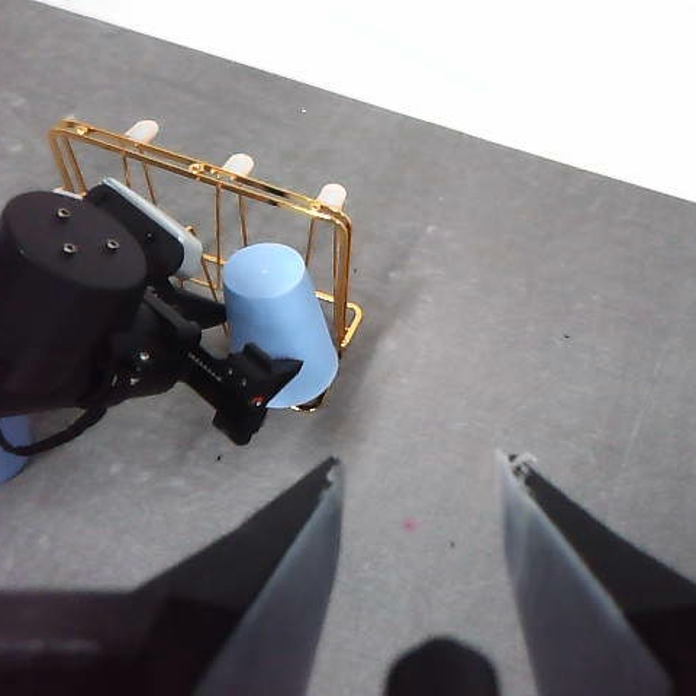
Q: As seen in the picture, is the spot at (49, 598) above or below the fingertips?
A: below
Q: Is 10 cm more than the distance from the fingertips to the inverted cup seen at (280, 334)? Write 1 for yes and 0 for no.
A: 0
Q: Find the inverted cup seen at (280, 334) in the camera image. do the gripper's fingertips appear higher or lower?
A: lower
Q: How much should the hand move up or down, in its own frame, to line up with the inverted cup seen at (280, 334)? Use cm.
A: down by 8.4 cm
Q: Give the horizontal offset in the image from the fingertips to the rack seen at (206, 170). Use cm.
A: left by 15.8 cm
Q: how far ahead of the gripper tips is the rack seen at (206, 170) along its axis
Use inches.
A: 14.2 in
